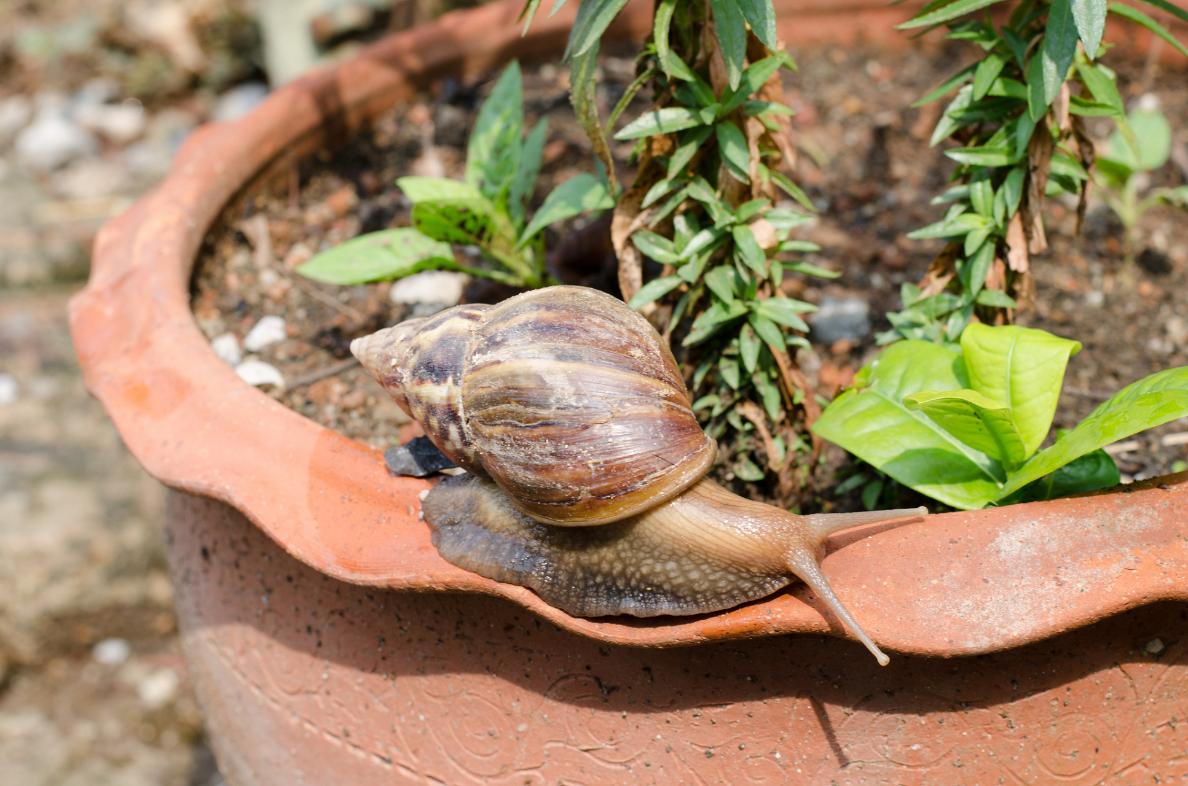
1. From the camera's point of view, which is nearer: the white stone near (429,287) or the black plastic fragment near (417,459)? Reply in plain English.
That would be the black plastic fragment.
2. What's the depth of the green plant near (473,208) in this frame? Reply in plain English.
Close to 28.0 cm.
3. Estimate the distance from the camera to the brown striped shell near (550,400). Reply in plain English.
Maybe 20.9 cm.
